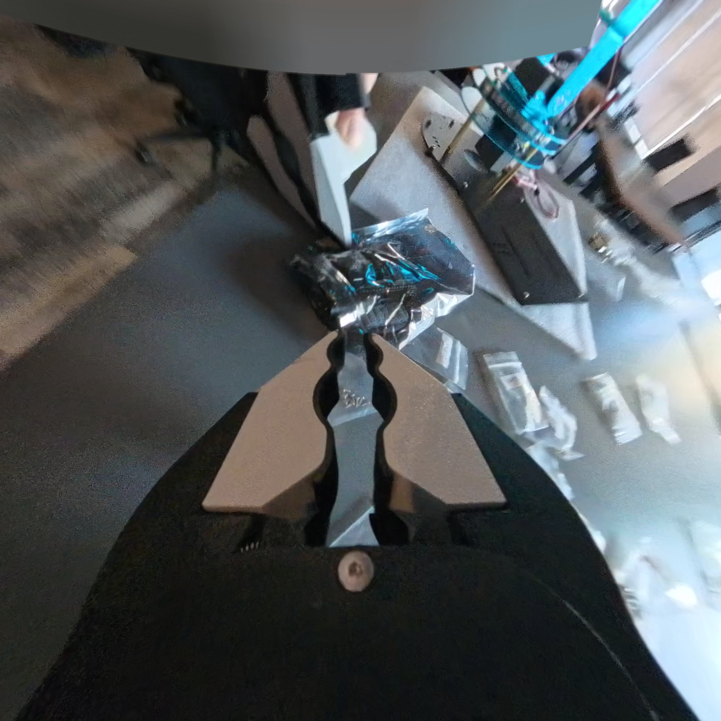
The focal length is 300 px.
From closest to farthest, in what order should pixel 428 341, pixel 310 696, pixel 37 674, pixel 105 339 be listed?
pixel 310 696 < pixel 37 674 < pixel 105 339 < pixel 428 341

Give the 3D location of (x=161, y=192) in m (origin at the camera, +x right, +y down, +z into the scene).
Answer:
(-0.915, -0.771, 1.391)

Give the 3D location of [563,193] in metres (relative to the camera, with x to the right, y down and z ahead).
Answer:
(0.325, -0.268, 0.484)

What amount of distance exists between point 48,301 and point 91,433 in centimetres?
134.7

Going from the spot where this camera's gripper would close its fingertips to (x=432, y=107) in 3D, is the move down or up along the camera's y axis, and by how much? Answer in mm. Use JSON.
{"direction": "up", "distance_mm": 314}

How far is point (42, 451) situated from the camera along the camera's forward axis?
112 mm

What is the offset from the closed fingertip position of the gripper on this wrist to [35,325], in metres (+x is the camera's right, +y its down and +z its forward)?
(-1.065, -0.101, 0.840)

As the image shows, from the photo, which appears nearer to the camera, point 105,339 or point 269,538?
point 269,538

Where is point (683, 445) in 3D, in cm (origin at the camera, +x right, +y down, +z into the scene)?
(33.0, 8.7, 31.0)

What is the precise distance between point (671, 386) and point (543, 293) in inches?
8.49

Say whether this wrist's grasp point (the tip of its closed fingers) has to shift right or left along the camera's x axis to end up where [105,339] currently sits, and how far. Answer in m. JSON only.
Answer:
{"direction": "left", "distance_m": 0.113}

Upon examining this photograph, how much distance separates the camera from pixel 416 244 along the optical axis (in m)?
0.237

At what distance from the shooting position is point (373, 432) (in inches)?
6.75

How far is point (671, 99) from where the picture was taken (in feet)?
16.392

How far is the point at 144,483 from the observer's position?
0.121 metres

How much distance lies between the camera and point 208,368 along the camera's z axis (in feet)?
0.490

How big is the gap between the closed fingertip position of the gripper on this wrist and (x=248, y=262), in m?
0.087

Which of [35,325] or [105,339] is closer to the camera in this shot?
[105,339]

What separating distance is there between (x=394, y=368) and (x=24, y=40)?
2.562 meters

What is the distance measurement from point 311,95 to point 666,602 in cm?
37.1

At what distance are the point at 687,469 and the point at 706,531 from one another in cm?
6.0

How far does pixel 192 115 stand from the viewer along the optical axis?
149.6 cm

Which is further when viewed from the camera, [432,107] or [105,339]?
[432,107]

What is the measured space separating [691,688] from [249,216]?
1.331 ft

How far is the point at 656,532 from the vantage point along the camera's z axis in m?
0.235

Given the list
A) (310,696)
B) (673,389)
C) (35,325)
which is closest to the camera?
(310,696)

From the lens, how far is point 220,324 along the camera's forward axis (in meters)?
0.161
